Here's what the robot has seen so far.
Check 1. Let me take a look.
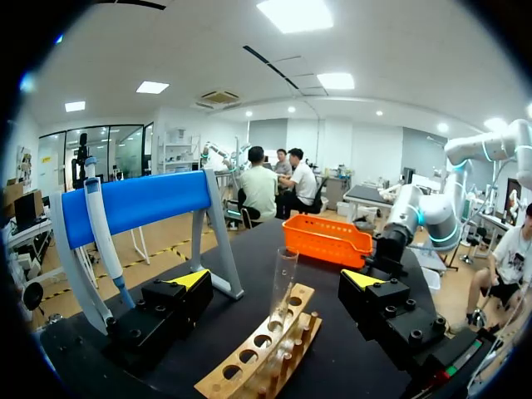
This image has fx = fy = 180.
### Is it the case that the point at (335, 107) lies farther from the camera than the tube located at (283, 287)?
yes

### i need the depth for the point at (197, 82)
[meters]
approximately 2.55 metres

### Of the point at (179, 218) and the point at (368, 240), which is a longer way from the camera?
the point at (179, 218)

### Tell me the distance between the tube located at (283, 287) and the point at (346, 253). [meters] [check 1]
approximately 0.37 metres

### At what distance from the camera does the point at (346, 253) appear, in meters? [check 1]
approximately 0.48 metres

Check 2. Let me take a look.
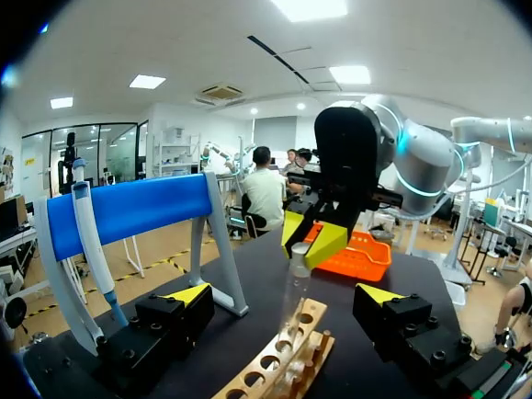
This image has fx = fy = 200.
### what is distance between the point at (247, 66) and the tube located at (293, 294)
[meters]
approximately 3.33 metres

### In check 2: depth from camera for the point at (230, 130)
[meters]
approximately 5.82 metres

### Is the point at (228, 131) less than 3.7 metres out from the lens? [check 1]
no

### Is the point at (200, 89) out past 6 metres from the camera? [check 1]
no

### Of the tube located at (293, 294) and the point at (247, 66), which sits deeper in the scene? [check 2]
the point at (247, 66)

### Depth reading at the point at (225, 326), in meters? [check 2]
approximately 0.30 metres

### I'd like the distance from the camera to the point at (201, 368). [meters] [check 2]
approximately 0.20 metres

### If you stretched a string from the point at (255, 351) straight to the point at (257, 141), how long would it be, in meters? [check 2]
approximately 6.49 metres

